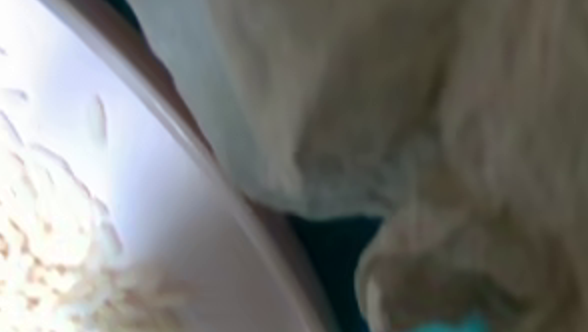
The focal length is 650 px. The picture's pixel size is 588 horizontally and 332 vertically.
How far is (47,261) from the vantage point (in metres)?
0.10

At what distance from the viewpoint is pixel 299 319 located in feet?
0.31

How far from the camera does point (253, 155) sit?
2.23 inches

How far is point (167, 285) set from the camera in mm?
98

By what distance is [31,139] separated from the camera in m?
0.09

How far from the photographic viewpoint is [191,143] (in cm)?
9.1

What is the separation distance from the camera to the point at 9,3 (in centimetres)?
8.7

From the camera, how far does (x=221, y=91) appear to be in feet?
0.18

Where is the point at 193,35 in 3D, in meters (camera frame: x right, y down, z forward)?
(-0.008, -0.010, 0.053)

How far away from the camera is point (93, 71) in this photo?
0.290ft

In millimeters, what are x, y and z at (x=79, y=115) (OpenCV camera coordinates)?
(-28, -7, 91)
